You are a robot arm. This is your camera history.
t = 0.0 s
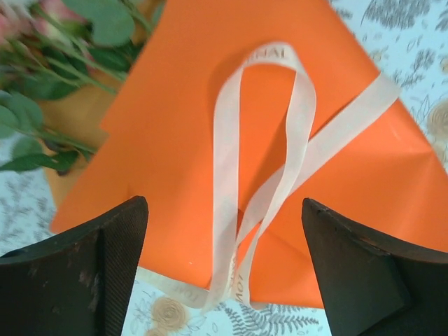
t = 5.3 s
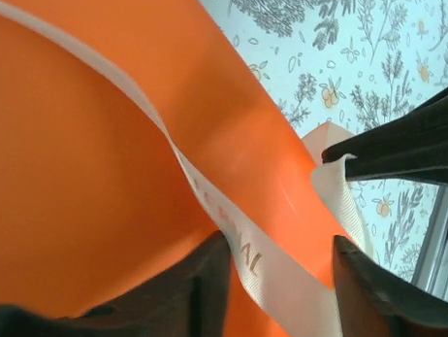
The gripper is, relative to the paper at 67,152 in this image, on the right.
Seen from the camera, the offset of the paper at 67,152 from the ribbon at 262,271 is 6cm left, 4cm up and 1cm back.
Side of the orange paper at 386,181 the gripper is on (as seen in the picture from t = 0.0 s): left
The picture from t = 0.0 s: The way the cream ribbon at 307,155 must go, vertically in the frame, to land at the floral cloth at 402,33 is up.
